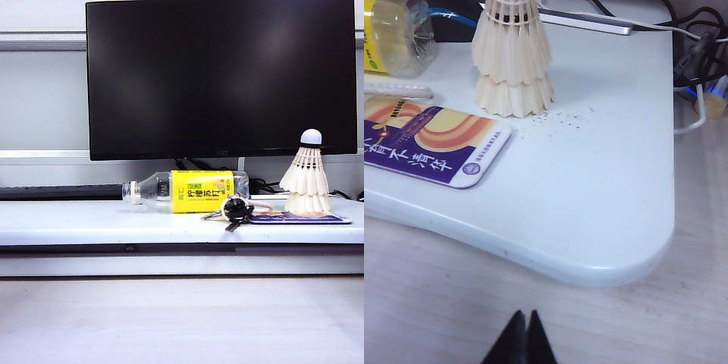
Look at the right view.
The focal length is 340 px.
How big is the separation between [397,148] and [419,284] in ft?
0.281

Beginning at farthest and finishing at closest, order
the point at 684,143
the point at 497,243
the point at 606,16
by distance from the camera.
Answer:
the point at 606,16, the point at 684,143, the point at 497,243

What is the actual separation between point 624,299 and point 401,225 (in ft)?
0.533

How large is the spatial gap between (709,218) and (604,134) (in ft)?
0.360

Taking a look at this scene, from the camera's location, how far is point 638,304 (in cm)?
21.5

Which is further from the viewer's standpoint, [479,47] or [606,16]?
[606,16]

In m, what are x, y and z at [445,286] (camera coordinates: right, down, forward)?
(-0.063, 0.065, 0.220)

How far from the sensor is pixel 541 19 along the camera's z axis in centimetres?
40.4

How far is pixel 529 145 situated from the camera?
235 millimetres

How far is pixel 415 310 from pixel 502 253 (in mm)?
70

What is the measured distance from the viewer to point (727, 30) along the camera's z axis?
0.455m

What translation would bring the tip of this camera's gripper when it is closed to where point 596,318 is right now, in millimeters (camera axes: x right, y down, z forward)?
(35, 45, 112)

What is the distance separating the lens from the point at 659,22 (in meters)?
0.427

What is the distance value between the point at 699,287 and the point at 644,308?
43mm

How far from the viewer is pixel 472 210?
0.192 metres

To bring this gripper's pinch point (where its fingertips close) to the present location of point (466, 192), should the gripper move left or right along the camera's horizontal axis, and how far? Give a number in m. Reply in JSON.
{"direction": "left", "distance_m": 0.041}

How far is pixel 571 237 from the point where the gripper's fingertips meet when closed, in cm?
8.7

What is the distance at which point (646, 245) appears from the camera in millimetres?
179

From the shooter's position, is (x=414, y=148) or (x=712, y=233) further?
(x=712, y=233)

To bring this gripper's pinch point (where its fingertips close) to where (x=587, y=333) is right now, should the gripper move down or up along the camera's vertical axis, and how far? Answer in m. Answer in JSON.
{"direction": "down", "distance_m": 0.052}

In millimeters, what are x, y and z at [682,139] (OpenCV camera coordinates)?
(138, -43, 344)

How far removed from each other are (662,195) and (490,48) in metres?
0.152

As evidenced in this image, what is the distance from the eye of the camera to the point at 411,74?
0.958 ft

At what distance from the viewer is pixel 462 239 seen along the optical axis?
7.50 inches

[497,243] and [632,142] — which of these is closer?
[497,243]

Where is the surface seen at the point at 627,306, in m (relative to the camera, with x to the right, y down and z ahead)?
(0.051, 0.078, 0.214)

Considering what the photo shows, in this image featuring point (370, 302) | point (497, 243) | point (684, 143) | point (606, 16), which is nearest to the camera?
point (497, 243)
